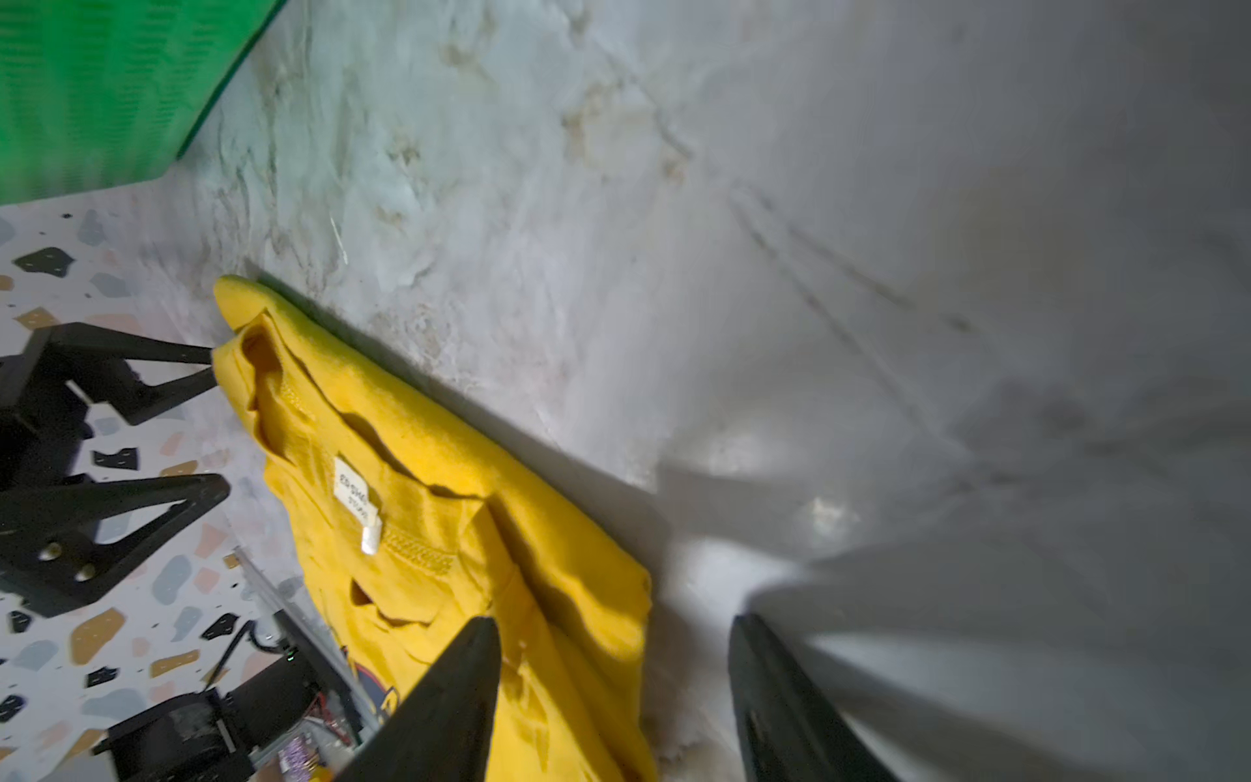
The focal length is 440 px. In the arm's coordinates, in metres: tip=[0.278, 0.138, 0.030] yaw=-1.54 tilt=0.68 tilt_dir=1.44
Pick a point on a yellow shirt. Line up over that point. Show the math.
Yellow shirt: at (488, 547)
Where the gripper would land: (634, 621)
Error right in the picture ≈ -0.039 m
Error up in the picture ≈ 0.005 m
Picture right, in the arm's axes = (cos(yaw), sin(yaw)) = (cos(-1.54), sin(-1.54)) = (0.031, -1.000)
Picture up, in the arm's axes = (-sin(yaw), cos(yaw)) = (1.000, 0.031)
Move = error right · picture right + error up · picture up = -0.039 · (0.031, -1.000) + 0.005 · (1.000, 0.031) = (0.004, 0.039) m
Target = tip + move = (0.278, 0.138) + (0.004, 0.039) = (0.282, 0.177) m
Distance to move = √(0.004² + 0.039²) = 0.039 m
Lined up already (within 0.02 m)? 0.039 ≥ 0.02, so no
